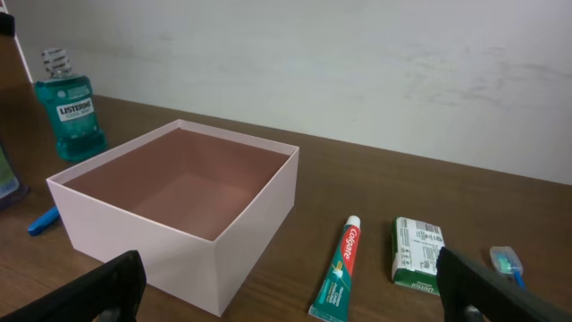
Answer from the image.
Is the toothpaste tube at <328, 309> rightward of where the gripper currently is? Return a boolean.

True

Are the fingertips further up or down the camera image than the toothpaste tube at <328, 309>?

Up

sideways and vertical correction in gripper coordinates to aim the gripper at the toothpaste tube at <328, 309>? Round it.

Right by 4 cm; down by 16 cm

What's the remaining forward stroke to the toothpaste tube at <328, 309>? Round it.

Around 11 cm

